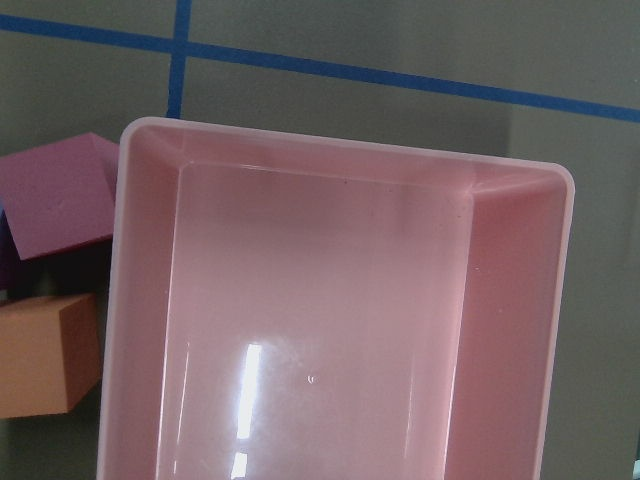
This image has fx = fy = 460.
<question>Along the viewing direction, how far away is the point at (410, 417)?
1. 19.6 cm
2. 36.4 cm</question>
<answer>2. 36.4 cm</answer>
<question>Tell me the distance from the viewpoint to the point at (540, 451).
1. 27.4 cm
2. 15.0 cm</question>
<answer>1. 27.4 cm</answer>
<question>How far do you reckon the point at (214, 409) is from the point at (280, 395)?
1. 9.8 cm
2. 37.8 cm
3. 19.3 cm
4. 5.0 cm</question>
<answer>4. 5.0 cm</answer>
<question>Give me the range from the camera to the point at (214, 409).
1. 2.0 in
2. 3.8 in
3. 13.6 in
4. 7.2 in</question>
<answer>3. 13.6 in</answer>
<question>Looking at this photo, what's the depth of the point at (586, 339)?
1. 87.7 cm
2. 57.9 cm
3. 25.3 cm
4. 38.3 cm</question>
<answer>4. 38.3 cm</answer>
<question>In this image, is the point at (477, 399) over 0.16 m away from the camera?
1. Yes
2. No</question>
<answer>1. Yes</answer>
